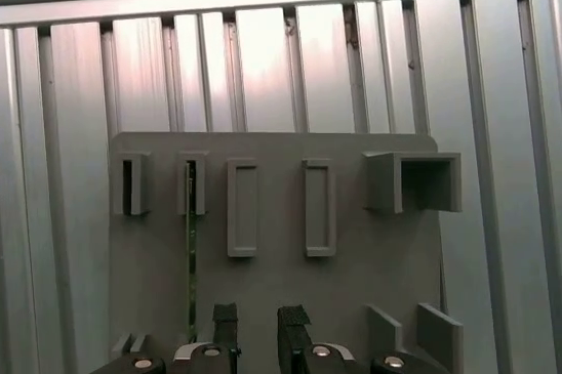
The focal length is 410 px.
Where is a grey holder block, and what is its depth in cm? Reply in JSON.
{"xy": [410, 173], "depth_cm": 25.1}
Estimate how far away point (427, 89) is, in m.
0.267
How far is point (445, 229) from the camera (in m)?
0.263
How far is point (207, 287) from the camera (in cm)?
24.9
